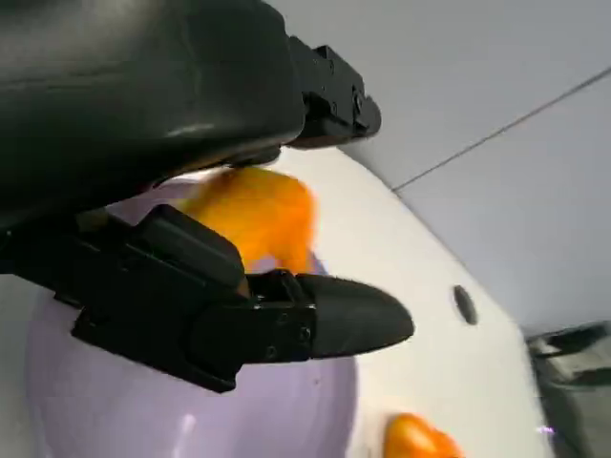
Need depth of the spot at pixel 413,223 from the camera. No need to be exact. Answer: 0.49 m
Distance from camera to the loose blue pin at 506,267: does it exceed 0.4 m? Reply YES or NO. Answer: can't see any loose blue pin
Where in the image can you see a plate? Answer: 285,410
